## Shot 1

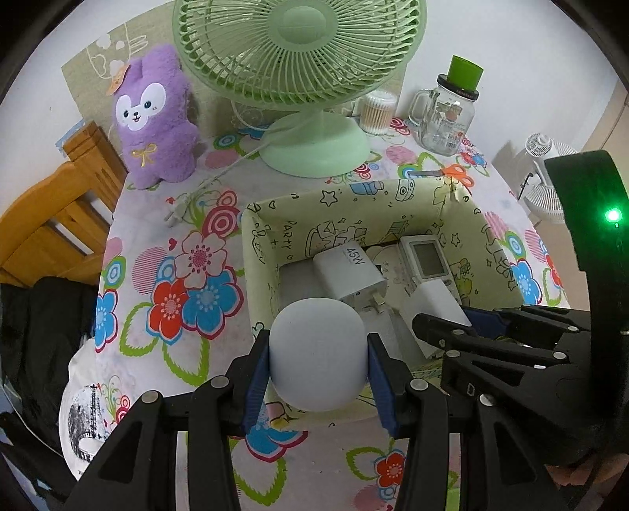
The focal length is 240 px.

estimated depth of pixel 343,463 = 17.1 cm
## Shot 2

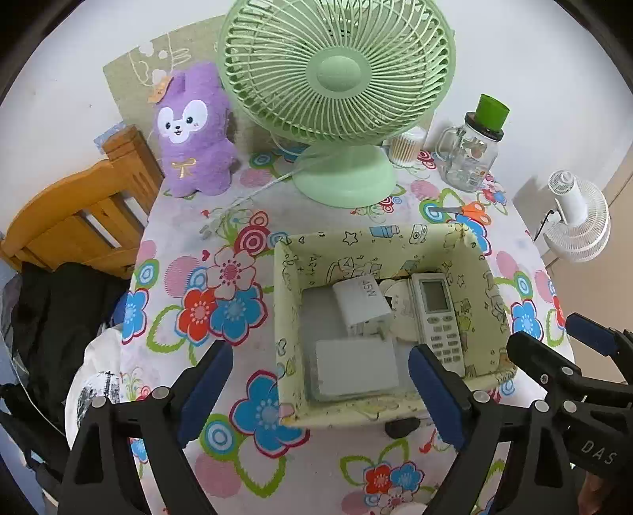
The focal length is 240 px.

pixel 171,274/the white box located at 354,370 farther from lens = Pixel 171,274
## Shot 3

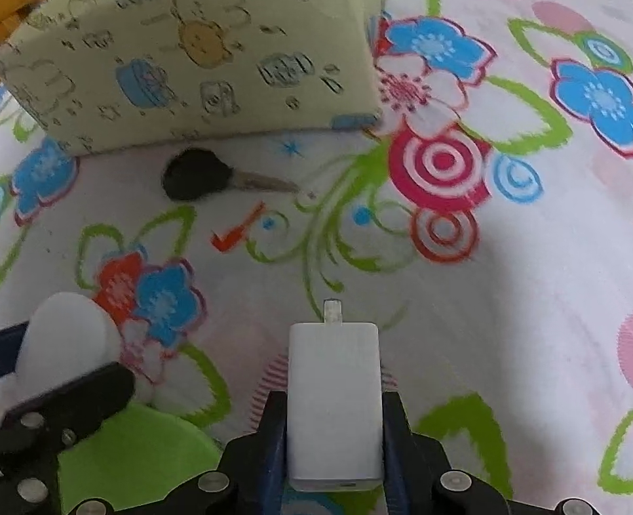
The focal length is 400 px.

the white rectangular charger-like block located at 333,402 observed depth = 10.0 cm
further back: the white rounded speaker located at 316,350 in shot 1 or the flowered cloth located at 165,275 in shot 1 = The flowered cloth
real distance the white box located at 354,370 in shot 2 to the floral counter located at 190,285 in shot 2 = 23.1 cm
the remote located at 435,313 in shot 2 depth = 23.3 cm
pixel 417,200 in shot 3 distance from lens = 17.5 cm
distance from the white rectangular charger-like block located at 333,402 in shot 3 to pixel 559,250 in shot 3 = 12.2 cm
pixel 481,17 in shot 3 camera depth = 23.4 cm
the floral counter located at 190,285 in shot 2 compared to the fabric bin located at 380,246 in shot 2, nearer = The fabric bin
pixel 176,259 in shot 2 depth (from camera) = 30.8 cm
